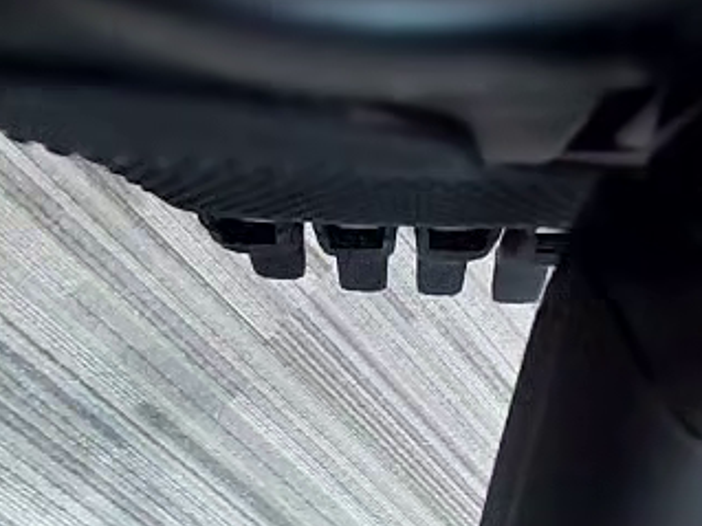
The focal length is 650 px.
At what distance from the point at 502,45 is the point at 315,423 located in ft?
1.938

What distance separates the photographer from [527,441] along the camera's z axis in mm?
55

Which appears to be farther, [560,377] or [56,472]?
[56,472]

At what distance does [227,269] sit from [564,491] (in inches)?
22.03

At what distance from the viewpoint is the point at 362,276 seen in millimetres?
142

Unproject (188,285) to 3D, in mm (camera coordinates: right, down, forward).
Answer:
(-138, 21, 578)

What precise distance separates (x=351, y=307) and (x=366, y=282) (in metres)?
0.489

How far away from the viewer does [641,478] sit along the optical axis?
0.138ft

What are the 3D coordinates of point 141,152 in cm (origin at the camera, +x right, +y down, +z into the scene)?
(-2.0, -1.0, 6.9)

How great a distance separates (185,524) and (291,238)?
51.2cm

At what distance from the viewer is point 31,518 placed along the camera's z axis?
515mm

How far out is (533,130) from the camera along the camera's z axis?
53 mm

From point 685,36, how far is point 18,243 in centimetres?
56.0

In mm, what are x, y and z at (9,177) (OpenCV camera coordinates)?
(-254, -60, 538)

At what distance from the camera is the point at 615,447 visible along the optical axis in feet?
0.143

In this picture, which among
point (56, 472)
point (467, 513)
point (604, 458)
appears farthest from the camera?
point (467, 513)

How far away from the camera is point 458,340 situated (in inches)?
26.87

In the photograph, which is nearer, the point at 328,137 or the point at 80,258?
the point at 328,137

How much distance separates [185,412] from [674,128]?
0.562 m

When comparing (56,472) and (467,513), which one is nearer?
(56,472)

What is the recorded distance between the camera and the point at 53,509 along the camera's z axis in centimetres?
52.1

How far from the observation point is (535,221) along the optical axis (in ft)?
0.228

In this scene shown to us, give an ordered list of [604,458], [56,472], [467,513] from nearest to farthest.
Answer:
1. [604,458]
2. [56,472]
3. [467,513]
